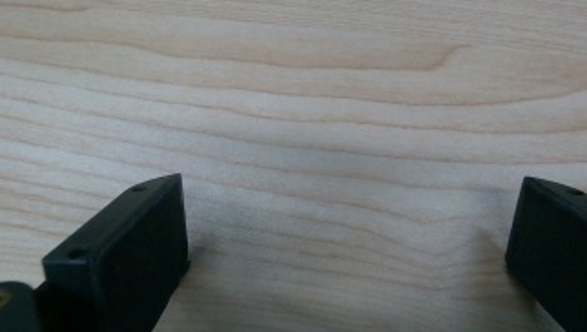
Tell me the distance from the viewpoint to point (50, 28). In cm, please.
Looks like 14.5 cm.
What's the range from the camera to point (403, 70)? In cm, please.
I'd say 12.9 cm.
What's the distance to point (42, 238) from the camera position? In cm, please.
10.5 cm, roughly.
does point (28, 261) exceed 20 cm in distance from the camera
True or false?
false
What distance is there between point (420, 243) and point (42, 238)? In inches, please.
It's about 3.9 in.
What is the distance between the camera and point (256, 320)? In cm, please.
It's roughly 9.3 cm from the lens.
